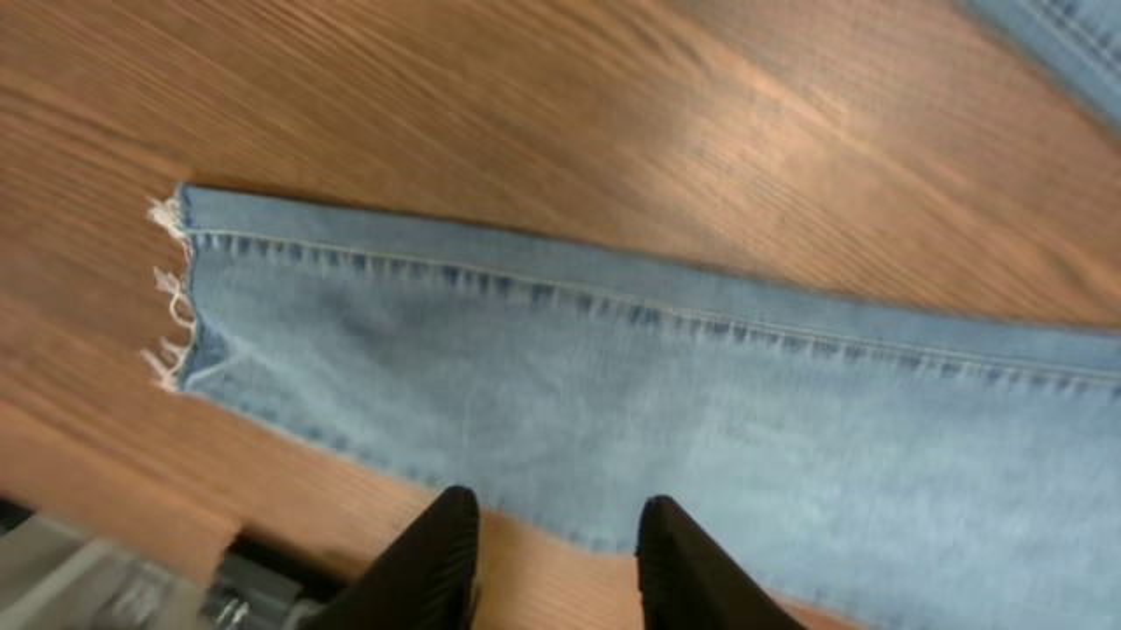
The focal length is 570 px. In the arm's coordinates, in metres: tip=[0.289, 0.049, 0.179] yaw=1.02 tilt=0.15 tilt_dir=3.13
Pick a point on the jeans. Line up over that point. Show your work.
Jeans: pixel (881, 443)
Spot straight below the gripper: (591, 261)
Gap right in the picture ≈ 0.153 m
Gap up in the picture ≈ -0.093 m
Picture right, in the arm's axes = (cos(yaw), sin(yaw)) = (cos(1.02), sin(1.02)) = (0.523, 0.852)
Picture up, in the arm's axes = (-sin(yaw), cos(yaw)) = (-0.852, 0.523)
Move = gap right * picture right + gap up * picture up = 0.153 * (0.523, 0.852) + (-0.093) * (-0.852, 0.523) = (0.159, 0.082) m
Target = tip + move = (0.289, 0.049) + (0.159, 0.082) = (0.448, 0.131) m
Distance to move = sqrt(0.159^2 + 0.082^2) = 0.179 m
Lined up before the move (within 0.02 m)? 0.179 >= 0.02, so no
